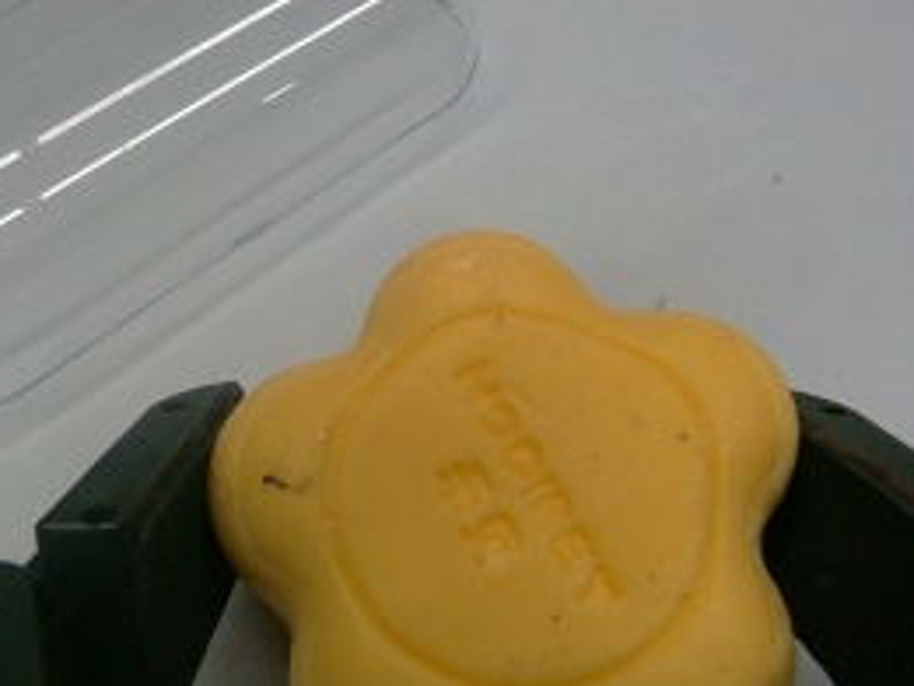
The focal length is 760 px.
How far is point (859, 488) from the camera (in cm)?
8.2
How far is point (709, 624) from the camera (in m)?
0.07
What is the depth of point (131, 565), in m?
0.07
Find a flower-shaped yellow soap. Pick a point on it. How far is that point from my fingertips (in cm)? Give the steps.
Where the fingertips would meet: pixel (481, 442), depth ≈ 11.4 cm
Flower-shaped yellow soap: pixel (495, 484), depth ≈ 7.6 cm
Forward = object depth - fingertip depth = 7.6 - 11.4 = -3.8 cm
Right of the fingertips ≈ -0.2 cm
Down from the fingertips ≈ 0.2 cm
Distance = √(forward² + right² + down²) = √((-3.8)² + (-0.2)² + 0.2²) = 3.8 cm
